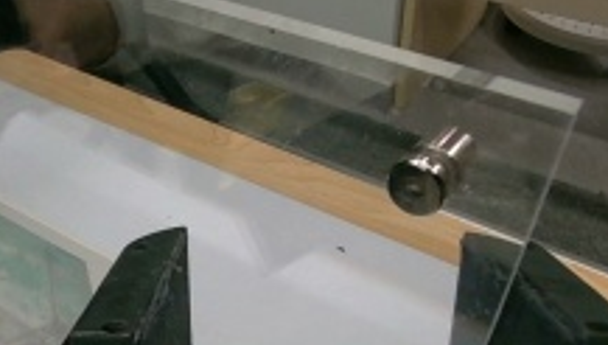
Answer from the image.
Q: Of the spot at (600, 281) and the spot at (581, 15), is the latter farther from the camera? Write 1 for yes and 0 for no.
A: 1
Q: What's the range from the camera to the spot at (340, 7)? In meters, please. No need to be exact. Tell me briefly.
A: About 1.5 m from the camera.
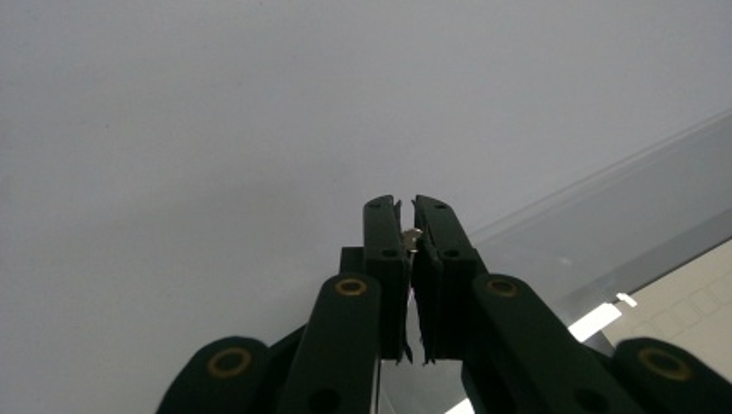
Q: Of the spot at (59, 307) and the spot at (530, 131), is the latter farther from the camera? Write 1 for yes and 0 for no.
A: 1
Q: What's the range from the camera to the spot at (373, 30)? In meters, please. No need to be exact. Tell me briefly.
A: About 0.2 m from the camera.
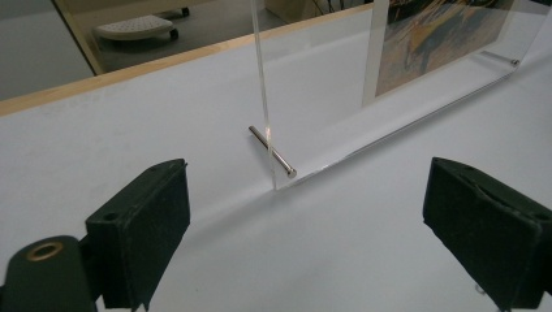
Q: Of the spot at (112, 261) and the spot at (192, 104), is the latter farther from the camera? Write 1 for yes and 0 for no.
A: 1
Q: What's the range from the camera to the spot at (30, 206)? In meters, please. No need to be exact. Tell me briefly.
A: About 0.2 m from the camera.
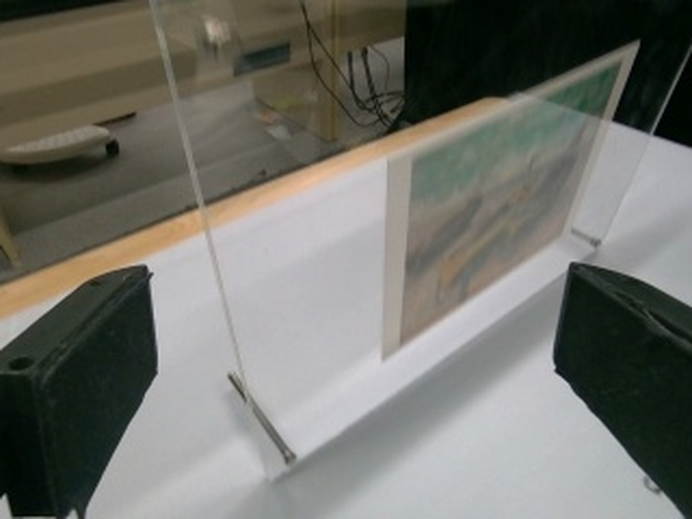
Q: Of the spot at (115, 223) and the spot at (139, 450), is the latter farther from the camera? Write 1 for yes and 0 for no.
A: 0
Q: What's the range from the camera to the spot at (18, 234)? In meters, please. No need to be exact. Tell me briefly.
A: About 1.4 m from the camera.
